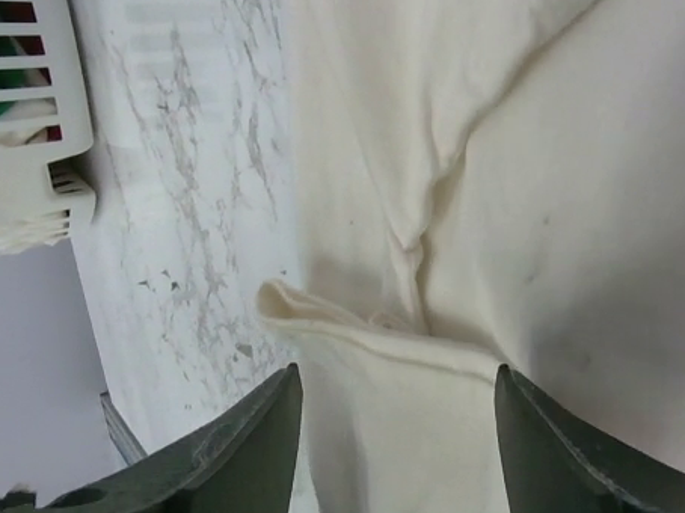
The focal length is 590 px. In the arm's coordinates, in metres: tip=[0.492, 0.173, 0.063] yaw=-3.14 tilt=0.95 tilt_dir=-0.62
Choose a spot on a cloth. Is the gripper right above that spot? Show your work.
Cloth: at (536, 195)
Spot straight below the gripper: (514, 333)
Error right in the picture: about 0.002 m
Error up in the picture: about 0.042 m
Picture right, in the arm's axes = (cos(yaw), sin(yaw)) = (cos(-3.14), sin(-3.14)) = (-1.000, -0.002)
Picture up, in the arm's axes = (-sin(yaw), cos(yaw)) = (0.002, -1.000)
Move = error right * picture right + error up * picture up = 0.002 * (-1.000, -0.002) + 0.042 * (0.002, -1.000) = (-0.002, -0.042) m
Goal = tip + move = (0.492, 0.173) + (-0.002, -0.042) = (0.490, 0.131) m
Length of the move = sqrt((-0.002)^2 + (-0.042)^2) = 0.042 m
Lined up (within 0.02 m)? 0.042 >= 0.02, so no
